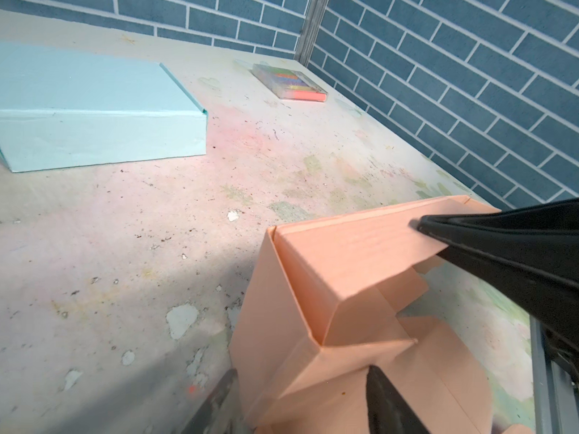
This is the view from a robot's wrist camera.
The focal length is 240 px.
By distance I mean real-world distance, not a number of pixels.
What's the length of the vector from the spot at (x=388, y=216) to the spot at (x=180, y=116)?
0.217 m.
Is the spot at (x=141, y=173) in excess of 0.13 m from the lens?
Yes.
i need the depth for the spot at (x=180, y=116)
0.247 m.
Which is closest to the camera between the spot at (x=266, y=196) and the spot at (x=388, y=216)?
The spot at (x=388, y=216).
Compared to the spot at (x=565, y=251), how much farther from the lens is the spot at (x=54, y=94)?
0.125 m.
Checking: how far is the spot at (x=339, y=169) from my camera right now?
0.380 m.
